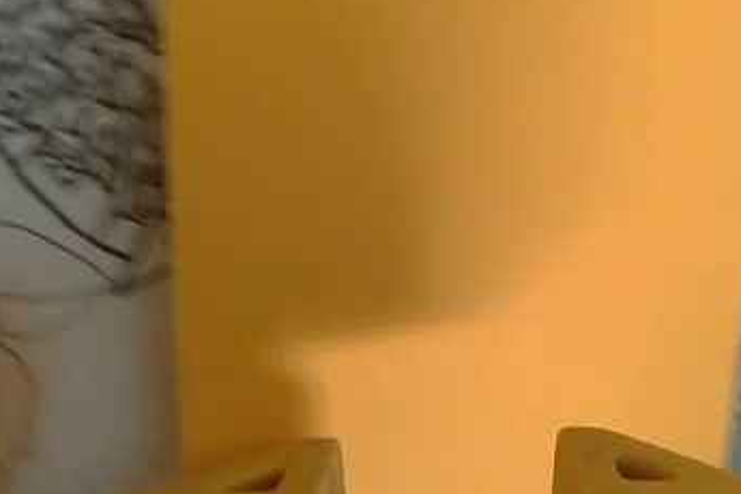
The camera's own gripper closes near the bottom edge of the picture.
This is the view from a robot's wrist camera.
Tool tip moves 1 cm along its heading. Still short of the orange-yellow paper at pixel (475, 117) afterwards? Yep.
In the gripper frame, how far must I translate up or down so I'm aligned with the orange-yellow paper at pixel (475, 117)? Up 3.2 cm.
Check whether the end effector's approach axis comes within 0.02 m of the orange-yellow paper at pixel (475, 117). Nope.
